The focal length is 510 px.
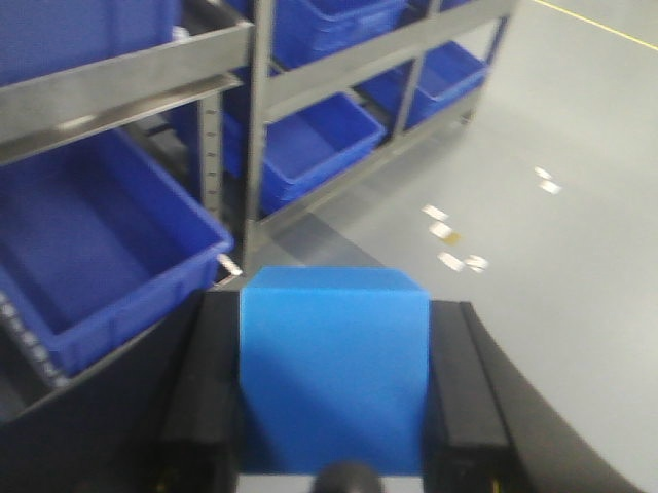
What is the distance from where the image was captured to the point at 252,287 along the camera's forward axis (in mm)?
100

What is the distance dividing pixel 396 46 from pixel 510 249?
0.76m

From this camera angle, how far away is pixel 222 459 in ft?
0.25

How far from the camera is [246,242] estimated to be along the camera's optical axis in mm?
1250

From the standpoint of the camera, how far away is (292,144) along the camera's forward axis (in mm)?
1465

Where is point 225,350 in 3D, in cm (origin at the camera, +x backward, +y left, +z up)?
(-9.2, 1.6, -2.3)

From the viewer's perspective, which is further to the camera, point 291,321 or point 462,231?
point 462,231

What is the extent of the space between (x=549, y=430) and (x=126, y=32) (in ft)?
2.23

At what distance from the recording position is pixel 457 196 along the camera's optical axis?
1747 mm

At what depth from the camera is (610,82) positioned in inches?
96.27

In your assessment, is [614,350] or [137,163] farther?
[614,350]

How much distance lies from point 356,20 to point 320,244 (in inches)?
26.47

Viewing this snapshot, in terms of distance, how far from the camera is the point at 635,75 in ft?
8.29

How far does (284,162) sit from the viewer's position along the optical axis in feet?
4.64

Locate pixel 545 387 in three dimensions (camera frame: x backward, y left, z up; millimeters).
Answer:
(-1298, -587, -417)

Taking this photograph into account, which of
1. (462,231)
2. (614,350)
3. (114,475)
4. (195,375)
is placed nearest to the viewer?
(114,475)

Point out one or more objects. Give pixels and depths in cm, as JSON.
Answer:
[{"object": "bright blue block", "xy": [334, 370], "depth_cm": 9.6}, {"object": "shelf", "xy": [133, 88], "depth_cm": 67.4}]

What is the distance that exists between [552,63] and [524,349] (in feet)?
5.65
